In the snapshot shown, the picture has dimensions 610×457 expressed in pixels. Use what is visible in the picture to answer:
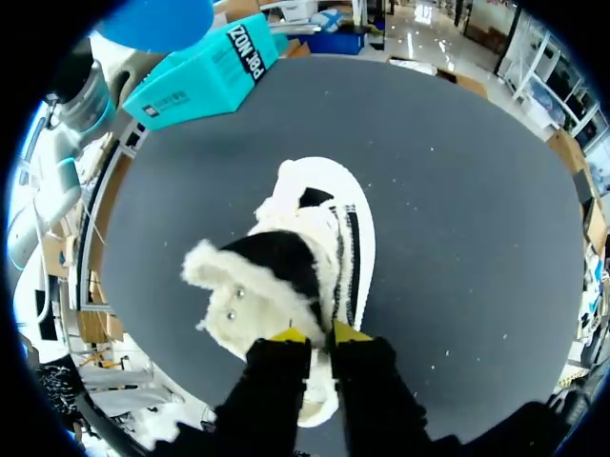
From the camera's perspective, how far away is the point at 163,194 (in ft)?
0.92

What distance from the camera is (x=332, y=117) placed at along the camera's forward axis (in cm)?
25.0

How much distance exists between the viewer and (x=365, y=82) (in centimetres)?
26.1

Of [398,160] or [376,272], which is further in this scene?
[398,160]

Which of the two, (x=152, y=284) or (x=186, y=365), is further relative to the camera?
(x=152, y=284)

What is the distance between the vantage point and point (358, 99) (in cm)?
25.2

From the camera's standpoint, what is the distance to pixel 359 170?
0.741ft

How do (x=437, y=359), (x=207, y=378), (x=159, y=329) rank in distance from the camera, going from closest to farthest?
(x=437, y=359) < (x=207, y=378) < (x=159, y=329)

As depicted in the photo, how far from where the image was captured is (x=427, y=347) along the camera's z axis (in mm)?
174

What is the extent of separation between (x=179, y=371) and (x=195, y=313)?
122 mm

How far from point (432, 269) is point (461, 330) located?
85 mm

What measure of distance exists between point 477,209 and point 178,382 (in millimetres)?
513

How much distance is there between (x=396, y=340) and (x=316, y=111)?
32.3cm

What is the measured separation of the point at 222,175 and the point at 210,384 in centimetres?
30.6

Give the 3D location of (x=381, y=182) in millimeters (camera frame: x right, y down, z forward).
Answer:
(75, -72, 219)

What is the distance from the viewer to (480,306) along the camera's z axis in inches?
6.70

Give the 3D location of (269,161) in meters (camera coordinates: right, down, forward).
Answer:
(-0.066, -0.111, 0.249)

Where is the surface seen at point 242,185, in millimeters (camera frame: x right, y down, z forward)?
(-102, -78, 248)

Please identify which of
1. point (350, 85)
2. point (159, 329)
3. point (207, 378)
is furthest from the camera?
point (350, 85)

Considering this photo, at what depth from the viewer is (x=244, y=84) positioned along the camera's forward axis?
269 millimetres

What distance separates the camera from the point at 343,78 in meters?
0.27

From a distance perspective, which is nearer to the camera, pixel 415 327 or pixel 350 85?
pixel 415 327

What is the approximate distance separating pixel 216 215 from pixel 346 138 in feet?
0.67
